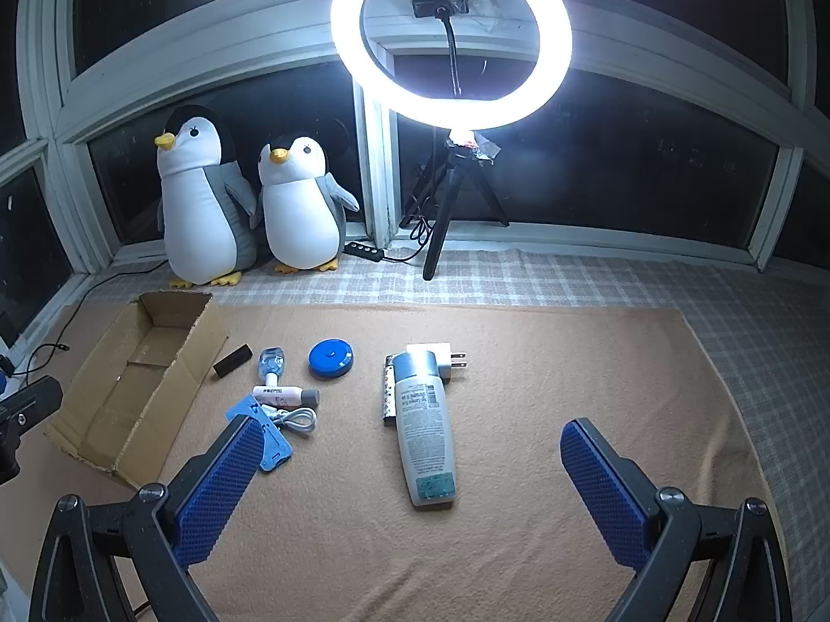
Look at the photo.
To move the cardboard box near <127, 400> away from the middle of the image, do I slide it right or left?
Left
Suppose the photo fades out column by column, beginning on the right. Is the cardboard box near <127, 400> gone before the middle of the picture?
No
